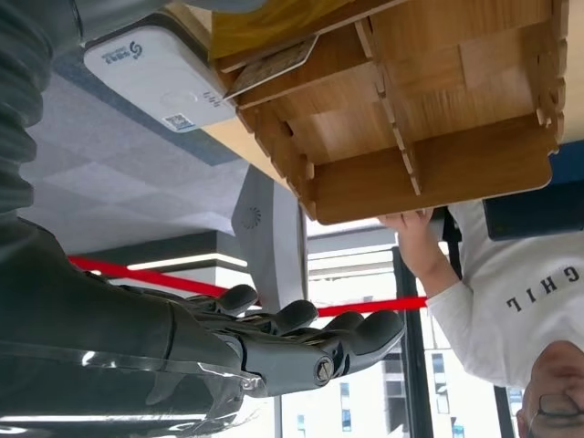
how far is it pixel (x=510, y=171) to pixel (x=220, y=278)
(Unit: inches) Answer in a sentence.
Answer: The distance is about 114.4 inches.
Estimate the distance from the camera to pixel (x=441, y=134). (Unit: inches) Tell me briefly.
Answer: Roughly 13.1 inches from the viewpoint.
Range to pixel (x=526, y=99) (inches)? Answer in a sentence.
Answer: The camera is 11.6 inches from pixel (x=526, y=99).
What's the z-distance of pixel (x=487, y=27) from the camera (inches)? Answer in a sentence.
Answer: That's 9.2 inches.
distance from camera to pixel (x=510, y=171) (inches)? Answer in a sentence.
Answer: The depth is 11.8 inches.
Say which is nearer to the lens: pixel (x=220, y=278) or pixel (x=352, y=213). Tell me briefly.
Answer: Pixel (x=352, y=213), by the look of it.
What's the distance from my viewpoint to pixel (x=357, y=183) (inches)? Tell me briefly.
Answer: Somewhere near 14.1 inches.
